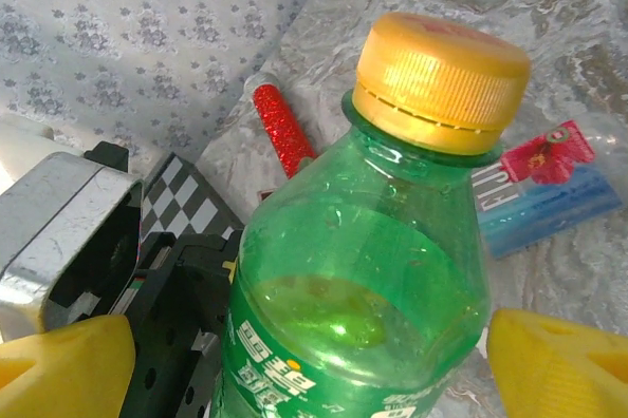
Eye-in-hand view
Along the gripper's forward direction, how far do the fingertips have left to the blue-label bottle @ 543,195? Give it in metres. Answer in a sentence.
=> Only counting the approach direction, the blue-label bottle @ 543,195 is forward of the fingertip plane by 0.151 metres.
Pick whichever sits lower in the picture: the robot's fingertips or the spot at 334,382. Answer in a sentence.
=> The spot at 334,382 is lower in the picture.
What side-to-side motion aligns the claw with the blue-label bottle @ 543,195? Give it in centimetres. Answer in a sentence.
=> The lateral shift required before the jaws line up with the blue-label bottle @ 543,195 is 14.4 centimetres to the right.
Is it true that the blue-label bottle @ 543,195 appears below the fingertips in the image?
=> No.
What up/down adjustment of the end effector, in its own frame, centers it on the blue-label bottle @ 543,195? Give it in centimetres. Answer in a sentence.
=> The TCP, moving up or down in the tool frame to center on the blue-label bottle @ 543,195, needs to go 4.6 centimetres down.
